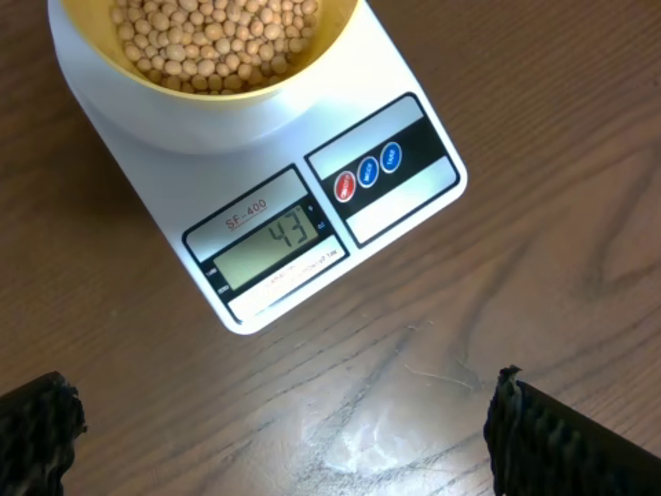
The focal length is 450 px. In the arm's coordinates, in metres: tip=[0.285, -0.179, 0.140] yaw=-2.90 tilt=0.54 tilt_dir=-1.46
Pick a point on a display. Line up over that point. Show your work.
Display: pixel (266, 247)
Where the gripper would land: (263, 331)
Gap right in the picture: about 0.000 m
Gap up in the picture: about 0.044 m
Picture right, in the arm's axes = (cos(yaw), sin(yaw)) = (cos(-2.90), sin(-2.90)) = (-0.971, -0.239)
Picture up, in the arm's axes = (-sin(yaw), cos(yaw)) = (0.239, -0.971)
Move = gap right * picture right + gap up * picture up = 0.000 * (-0.971, -0.239) + 0.044 * (0.239, -0.971) = (0.011, -0.043) m
New position = tip + move = (0.285, -0.179) + (0.011, -0.043) = (0.296, -0.222) m
Length of the move = sqrt(0.011^2 + (-0.043)^2) = 0.044 m
Already lined up (within 0.02 m)? 0.044 >= 0.02, so no
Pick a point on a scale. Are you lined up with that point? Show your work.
Scale: pixel (278, 207)
Where the gripper would land: (263, 331)
Gap right in the picture: about 0.006 m
Gap up in the picture: about 0.065 m
Picture right, in the arm's axes = (cos(yaw), sin(yaw)) = (cos(-2.90), sin(-2.90)) = (-0.971, -0.239)
Picture up, in the arm's axes = (-sin(yaw), cos(yaw)) = (0.239, -0.971)
Move = gap right * picture right + gap up * picture up = 0.006 * (-0.971, -0.239) + 0.065 * (0.239, -0.971) = (0.010, -0.065) m
New position = tip + move = (0.285, -0.179) + (0.010, -0.065) = (0.295, -0.244) m
Length of the move = sqrt(0.010^2 + (-0.065)^2) = 0.066 m
Lined up (within 0.02 m)? 0.066 >= 0.02, so no
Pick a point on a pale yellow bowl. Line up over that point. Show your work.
Pale yellow bowl: pixel (101, 28)
Where the gripper would land: (263, 331)
Gap right in the picture: about -0.070 m
Gap up in the picture: about 0.127 m
Picture right, in the arm's axes = (cos(yaw), sin(yaw)) = (cos(-2.90), sin(-2.90)) = (-0.971, -0.239)
Picture up, in the arm's axes = (-sin(yaw), cos(yaw)) = (0.239, -0.971)
Move = gap right * picture right + gap up * picture up = -0.070 * (-0.971, -0.239) + 0.127 * (0.239, -0.971) = (0.098, -0.107) m
New position = tip + move = (0.285, -0.179) + (0.098, -0.107) = (0.383, -0.286) m
Length of the move = sqrt(0.098^2 + (-0.107)^2) = 0.145 m
Already lined up (within 0.02 m)? 0.145 >= 0.02, so no
